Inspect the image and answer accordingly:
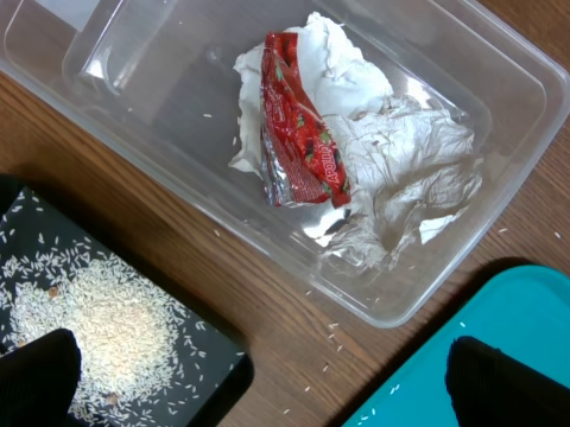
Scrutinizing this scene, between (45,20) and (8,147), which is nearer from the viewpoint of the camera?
(45,20)

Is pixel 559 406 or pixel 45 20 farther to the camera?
pixel 45 20

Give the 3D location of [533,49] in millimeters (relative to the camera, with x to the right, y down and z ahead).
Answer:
(139, -92, 221)

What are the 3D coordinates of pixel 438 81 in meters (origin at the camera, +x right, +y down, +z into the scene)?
(0.122, -0.106, 0.313)

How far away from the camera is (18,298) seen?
0.34 meters

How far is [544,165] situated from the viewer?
335mm

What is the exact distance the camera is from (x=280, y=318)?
34.7 cm

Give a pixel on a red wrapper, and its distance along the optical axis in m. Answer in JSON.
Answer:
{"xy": [298, 141], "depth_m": 0.282}

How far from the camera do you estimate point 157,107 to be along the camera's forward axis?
32.1 centimetres

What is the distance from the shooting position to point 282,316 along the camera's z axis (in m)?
0.35

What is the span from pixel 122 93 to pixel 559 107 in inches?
12.22

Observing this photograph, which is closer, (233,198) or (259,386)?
(233,198)

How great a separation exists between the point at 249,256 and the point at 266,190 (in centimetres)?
6.5

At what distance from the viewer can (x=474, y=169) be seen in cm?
26.1

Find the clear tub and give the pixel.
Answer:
[501,71]

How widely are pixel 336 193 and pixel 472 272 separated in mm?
150

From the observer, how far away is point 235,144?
323 millimetres

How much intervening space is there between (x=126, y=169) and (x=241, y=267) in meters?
0.13

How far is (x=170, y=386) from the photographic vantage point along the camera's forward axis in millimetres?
348

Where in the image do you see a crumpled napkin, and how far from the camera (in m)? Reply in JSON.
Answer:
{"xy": [405, 166], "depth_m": 0.306}
